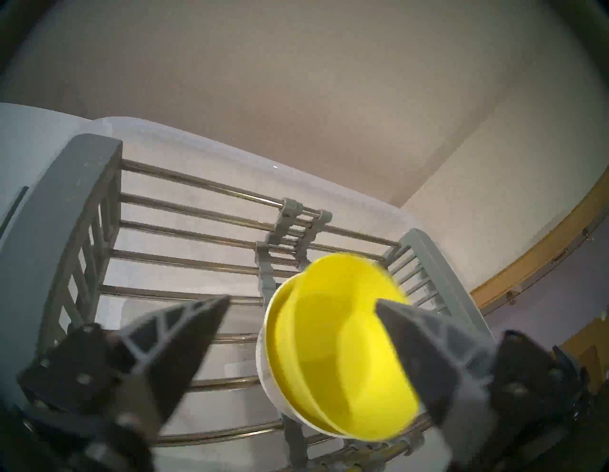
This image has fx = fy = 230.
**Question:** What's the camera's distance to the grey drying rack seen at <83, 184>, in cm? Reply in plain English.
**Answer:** It's about 10.6cm away.

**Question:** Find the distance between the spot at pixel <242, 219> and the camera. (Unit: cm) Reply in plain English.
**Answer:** Depth: 21.7cm.

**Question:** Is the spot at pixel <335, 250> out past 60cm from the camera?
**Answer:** nope

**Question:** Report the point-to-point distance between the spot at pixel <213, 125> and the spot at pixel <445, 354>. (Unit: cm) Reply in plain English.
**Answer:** Just about 90.0cm.

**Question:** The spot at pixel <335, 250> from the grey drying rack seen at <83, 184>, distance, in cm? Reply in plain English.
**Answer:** approx 24.8cm

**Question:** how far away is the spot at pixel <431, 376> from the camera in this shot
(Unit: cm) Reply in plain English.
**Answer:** The camera is 7.0cm from the spot at pixel <431, 376>.

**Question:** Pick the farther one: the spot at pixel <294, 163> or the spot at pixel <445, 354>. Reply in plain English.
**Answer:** The spot at pixel <294, 163>, by depth.

